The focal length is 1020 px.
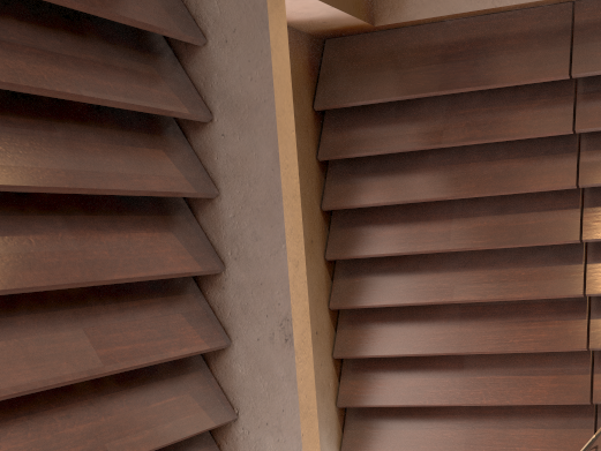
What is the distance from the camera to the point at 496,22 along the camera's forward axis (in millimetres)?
3747

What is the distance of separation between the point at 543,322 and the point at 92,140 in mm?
1924

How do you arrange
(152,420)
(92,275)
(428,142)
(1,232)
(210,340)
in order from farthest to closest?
(428,142), (210,340), (152,420), (92,275), (1,232)

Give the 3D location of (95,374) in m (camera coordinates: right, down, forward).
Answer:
(-0.41, 0.30, 2.11)

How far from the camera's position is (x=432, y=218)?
12.4ft

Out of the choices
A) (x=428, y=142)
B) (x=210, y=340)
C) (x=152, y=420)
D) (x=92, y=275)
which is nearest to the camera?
(x=92, y=275)

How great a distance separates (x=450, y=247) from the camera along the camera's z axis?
145 inches

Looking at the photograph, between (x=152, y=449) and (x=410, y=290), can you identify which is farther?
(x=410, y=290)

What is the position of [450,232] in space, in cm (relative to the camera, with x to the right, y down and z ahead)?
(55, 2, 372)

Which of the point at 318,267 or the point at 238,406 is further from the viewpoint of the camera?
the point at 318,267

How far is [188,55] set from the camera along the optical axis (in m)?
2.66

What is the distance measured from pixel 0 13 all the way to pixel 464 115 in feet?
6.54

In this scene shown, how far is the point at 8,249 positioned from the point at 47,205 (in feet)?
0.69

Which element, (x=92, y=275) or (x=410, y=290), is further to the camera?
(x=410, y=290)

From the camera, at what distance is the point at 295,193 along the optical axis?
8.58ft

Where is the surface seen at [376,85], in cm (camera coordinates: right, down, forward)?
(29, -52, 384)

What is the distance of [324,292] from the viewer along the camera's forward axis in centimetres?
390

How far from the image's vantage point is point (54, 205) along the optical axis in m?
2.20

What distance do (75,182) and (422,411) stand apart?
2.08 metres

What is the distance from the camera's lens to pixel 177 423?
2.39m

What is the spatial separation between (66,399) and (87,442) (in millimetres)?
101

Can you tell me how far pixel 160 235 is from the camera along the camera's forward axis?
246 cm

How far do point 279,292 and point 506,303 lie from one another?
139 cm
